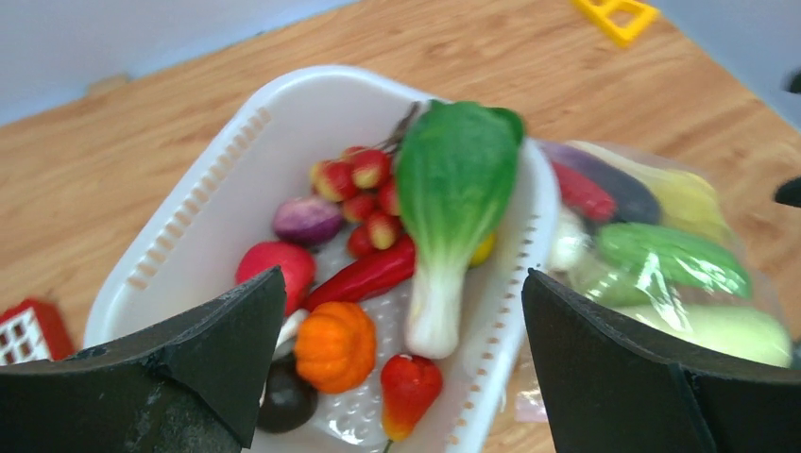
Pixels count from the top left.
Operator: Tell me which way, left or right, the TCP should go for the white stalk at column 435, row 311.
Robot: right
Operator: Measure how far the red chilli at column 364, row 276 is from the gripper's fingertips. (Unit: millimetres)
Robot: 265 millimeters
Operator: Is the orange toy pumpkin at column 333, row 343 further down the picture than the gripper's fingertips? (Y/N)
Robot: Y
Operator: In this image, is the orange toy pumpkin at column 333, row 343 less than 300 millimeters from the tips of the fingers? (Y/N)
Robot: Y
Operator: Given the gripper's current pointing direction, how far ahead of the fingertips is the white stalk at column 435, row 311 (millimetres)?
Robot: 96 millimeters
